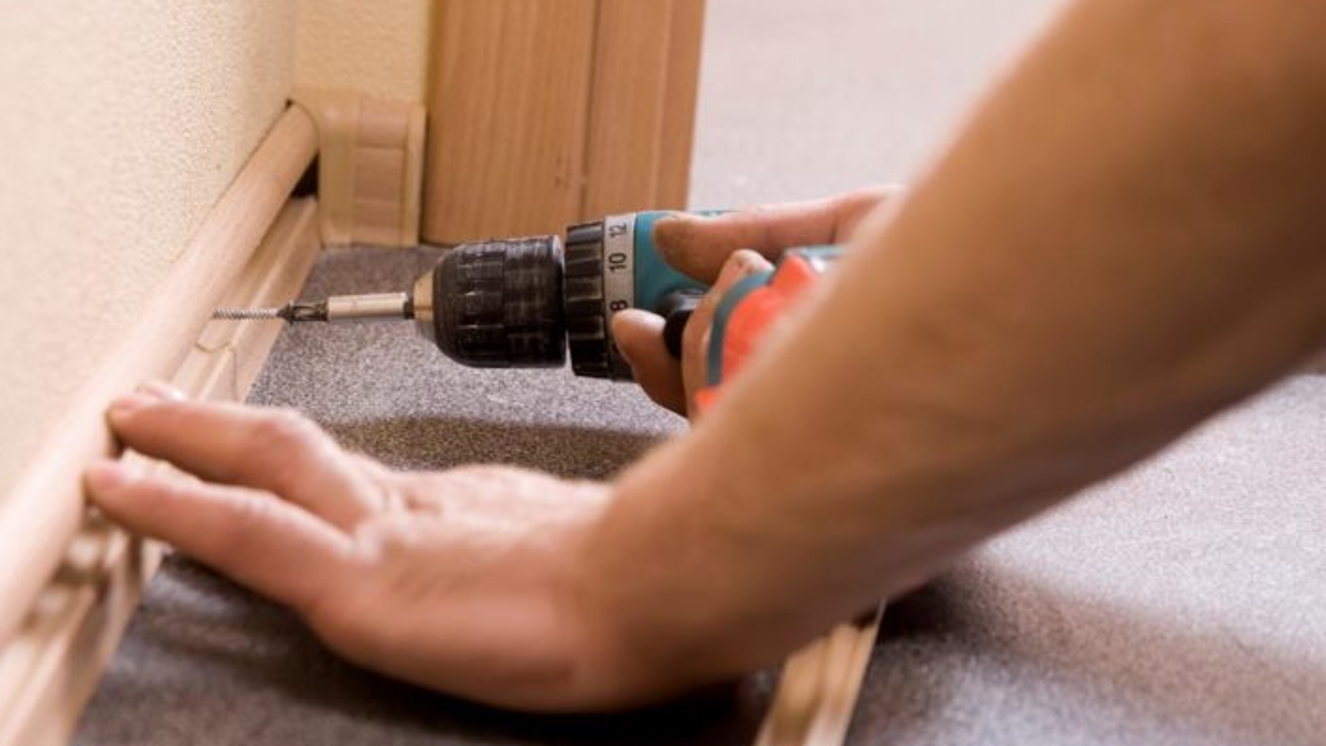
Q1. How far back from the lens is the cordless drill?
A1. ~105.3 cm.

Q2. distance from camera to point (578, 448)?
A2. ~106.9 cm.

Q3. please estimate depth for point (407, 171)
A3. ~125.3 cm.

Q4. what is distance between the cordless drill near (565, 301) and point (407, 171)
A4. ~22.1 cm.

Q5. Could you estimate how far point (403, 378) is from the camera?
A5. ~111.0 cm.

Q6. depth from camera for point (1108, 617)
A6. ~95.9 cm.

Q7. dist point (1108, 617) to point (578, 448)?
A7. ~21.9 cm.

